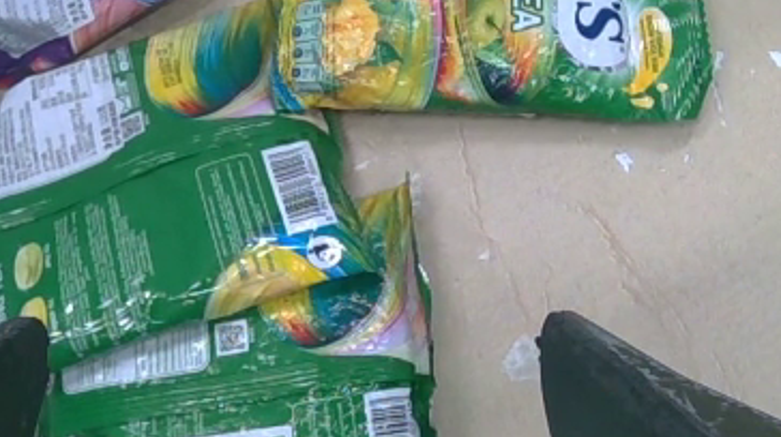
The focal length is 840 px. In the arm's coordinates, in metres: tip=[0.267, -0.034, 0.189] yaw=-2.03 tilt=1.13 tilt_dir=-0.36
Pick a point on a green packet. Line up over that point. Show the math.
Green packet: at (134, 196)
Where the gripper would land: (387, 387)
Gap right in the image ≈ -0.090 m
Gap up in the image ≈ 0.068 m
Image right, in the arm's axes = (cos(yaw), sin(yaw)) = (cos(-2.03), sin(-2.03)) = (-0.443, -0.896)
Image up, in the arm's axes = (-sin(yaw), cos(yaw)) = (0.896, -0.443)
Move = gap right × image right + gap up × image up = -0.090 × (-0.443, -0.896) + 0.068 × (0.896, -0.443) = (0.101, 0.051) m
Target = tip + move = (0.267, -0.034) + (0.101, 0.051) = (0.368, 0.017) m
Length of the move = √(0.101² + 0.051²) = 0.113 m
Lined up before the move (within 0.02 m)? 0.113 ≥ 0.02, so no
